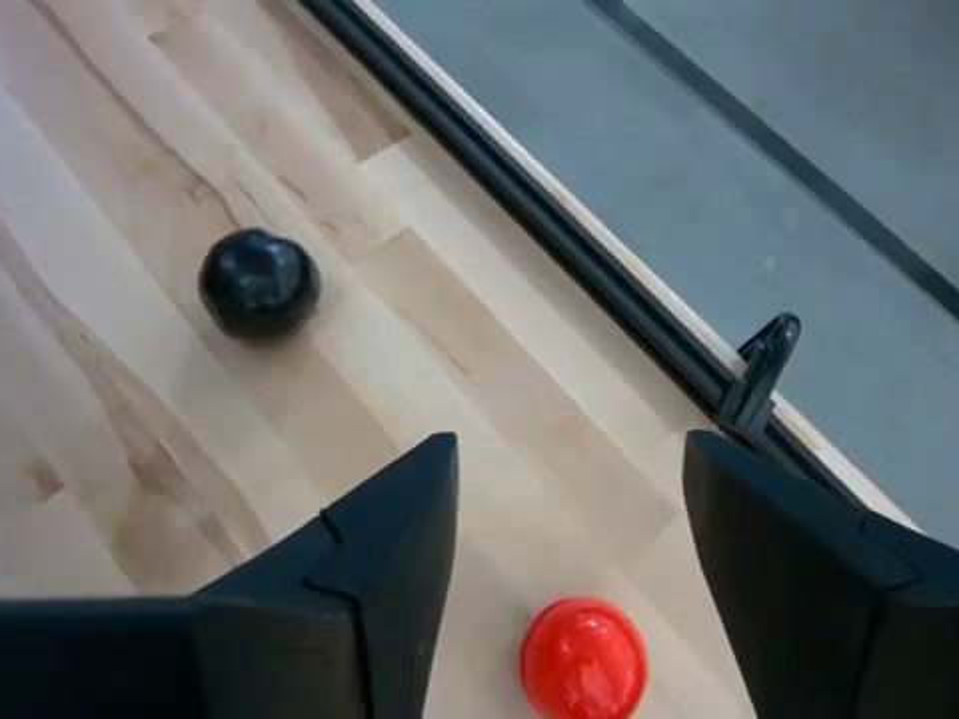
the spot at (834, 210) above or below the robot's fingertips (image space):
above
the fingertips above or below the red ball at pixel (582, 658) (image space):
above
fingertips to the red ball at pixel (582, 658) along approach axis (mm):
114
